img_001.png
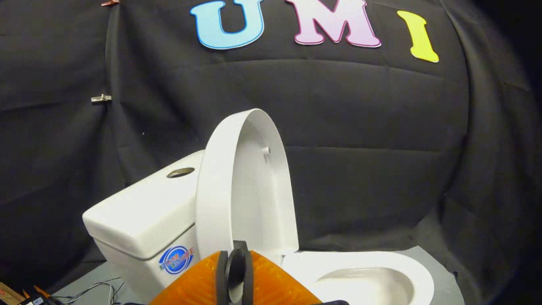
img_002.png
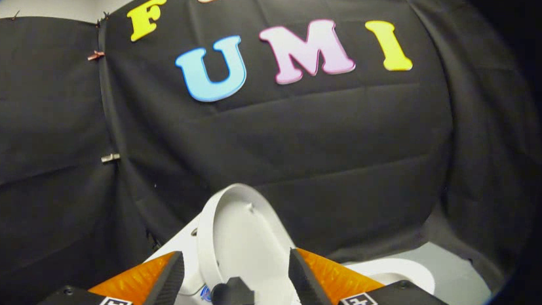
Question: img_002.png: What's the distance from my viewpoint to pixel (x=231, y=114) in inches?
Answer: 34.1

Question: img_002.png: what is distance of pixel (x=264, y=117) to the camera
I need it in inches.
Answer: 33.8

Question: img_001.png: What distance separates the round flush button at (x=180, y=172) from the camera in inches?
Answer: 12.4

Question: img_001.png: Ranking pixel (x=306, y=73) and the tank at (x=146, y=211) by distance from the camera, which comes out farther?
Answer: pixel (x=306, y=73)

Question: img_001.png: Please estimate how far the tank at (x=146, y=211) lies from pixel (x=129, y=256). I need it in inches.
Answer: 2.5

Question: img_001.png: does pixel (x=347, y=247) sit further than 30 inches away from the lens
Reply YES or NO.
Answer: YES

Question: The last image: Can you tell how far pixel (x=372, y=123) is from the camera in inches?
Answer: 32.8

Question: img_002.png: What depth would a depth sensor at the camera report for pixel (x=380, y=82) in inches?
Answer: 32.0

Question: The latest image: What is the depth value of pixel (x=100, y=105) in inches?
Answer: 32.8

